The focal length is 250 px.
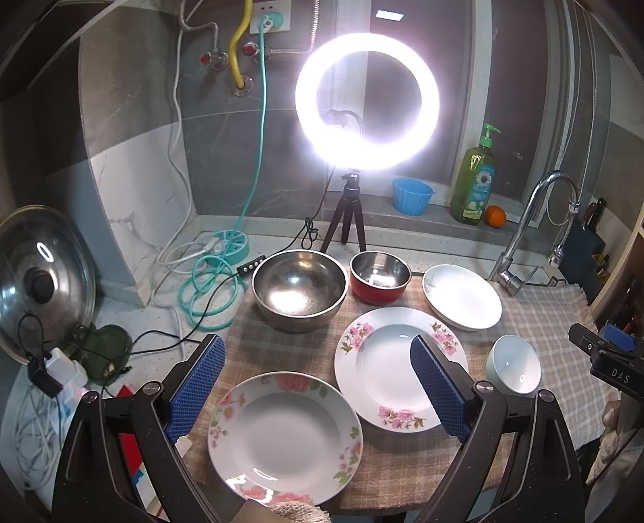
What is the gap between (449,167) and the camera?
61.6cm

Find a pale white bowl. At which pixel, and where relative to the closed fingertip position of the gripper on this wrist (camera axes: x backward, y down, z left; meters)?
(513, 364), offset (-0.164, 0.128, -0.328)

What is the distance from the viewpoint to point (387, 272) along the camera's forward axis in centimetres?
46.2

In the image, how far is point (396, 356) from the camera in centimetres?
35.2

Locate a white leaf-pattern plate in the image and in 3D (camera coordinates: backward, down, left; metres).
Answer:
[462,295], at (-0.455, 0.059, -0.304)

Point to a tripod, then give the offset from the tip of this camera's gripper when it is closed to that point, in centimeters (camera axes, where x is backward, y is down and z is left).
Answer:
(367, 101), offset (-33.7, -41.8, -11.3)

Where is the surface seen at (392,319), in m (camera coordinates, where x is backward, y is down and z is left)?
(-0.376, 0.082, -0.118)

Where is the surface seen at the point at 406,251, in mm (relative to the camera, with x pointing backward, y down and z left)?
(-625, -43, -234)

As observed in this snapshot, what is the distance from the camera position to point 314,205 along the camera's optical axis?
59.7 centimetres

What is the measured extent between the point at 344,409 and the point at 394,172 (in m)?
0.61

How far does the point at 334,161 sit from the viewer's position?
420 millimetres

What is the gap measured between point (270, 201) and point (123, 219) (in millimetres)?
358

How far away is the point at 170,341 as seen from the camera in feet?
1.24

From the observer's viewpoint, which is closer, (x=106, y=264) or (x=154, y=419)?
(x=154, y=419)

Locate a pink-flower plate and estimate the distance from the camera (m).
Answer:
[386,363], 0.343 m

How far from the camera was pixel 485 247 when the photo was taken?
0.60 metres

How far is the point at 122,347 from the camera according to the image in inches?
13.37

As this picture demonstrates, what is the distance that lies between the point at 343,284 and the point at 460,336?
23.4 cm

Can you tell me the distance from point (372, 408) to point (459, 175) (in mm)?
610

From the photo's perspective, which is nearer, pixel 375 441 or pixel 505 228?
pixel 375 441

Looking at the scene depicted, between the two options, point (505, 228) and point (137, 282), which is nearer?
point (137, 282)

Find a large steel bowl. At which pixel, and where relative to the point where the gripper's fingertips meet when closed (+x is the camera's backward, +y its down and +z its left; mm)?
(300,288), offset (-281, 0, 30)
